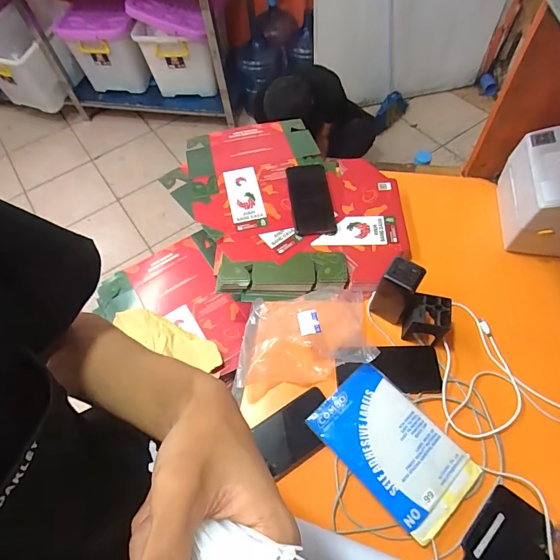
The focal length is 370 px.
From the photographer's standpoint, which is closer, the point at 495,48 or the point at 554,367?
the point at 554,367

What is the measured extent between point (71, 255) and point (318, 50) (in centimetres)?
195.9

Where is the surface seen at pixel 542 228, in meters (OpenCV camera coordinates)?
(0.440, -0.087, 0.621)

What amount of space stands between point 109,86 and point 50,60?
32.1 centimetres

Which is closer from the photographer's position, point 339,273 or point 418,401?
point 418,401

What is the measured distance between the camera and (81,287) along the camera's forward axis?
0.319 metres

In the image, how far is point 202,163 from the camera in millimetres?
822

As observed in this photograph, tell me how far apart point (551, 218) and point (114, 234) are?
72.13 inches

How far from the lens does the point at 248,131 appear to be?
0.900 m

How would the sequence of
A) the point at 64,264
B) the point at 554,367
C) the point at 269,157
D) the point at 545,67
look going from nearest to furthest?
the point at 64,264
the point at 545,67
the point at 554,367
the point at 269,157

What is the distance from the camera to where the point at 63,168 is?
2.396m

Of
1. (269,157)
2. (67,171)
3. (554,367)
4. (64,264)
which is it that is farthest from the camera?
(67,171)

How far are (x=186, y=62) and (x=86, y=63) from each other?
2.207ft

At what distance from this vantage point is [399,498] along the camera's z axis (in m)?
0.514

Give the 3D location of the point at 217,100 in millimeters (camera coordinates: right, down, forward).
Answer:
(-364, -1050, 2163)

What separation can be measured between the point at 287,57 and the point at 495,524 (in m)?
2.145

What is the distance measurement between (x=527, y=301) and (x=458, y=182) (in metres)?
0.278

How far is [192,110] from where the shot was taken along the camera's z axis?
2226 millimetres

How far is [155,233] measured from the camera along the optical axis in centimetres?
199.7

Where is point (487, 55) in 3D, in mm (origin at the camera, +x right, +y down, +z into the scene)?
(1113, -1204, 1986)

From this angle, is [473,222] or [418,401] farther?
[473,222]

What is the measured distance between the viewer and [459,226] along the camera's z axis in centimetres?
74.8

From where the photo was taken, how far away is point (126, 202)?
2024 millimetres
